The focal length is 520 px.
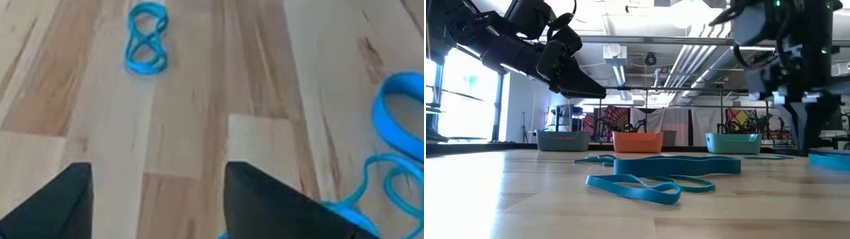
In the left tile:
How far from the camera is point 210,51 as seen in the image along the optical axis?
13.44 inches

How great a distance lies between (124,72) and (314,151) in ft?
0.396

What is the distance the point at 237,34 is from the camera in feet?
1.175

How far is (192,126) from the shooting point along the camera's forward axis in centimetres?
29.0

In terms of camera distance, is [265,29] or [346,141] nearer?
[346,141]

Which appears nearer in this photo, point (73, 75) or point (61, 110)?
point (61, 110)

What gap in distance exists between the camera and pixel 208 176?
0.267 meters

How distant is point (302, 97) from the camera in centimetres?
31.9

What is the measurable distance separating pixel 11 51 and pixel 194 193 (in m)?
0.156

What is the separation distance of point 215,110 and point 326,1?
153mm

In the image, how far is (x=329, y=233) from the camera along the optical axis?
78 millimetres

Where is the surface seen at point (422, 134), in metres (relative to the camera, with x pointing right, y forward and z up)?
(0.114, 0.309, -0.008)

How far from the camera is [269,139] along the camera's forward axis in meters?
0.292

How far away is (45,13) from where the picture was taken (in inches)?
13.80

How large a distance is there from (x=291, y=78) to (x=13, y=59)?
175 mm

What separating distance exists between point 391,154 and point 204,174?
0.102 m

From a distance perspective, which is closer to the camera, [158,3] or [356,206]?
[356,206]

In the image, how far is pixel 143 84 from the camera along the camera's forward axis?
1.018 feet

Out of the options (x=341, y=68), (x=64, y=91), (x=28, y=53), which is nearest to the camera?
(x=64, y=91)

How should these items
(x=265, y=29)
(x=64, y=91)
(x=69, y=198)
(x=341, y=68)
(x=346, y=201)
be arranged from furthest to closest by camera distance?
(x=265, y=29)
(x=341, y=68)
(x=64, y=91)
(x=346, y=201)
(x=69, y=198)

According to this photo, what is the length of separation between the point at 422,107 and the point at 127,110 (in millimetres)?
172

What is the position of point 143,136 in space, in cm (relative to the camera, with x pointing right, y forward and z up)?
(-3.8, 28.0, -0.9)

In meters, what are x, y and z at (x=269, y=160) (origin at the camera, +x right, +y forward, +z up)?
(0.028, 0.280, -0.021)
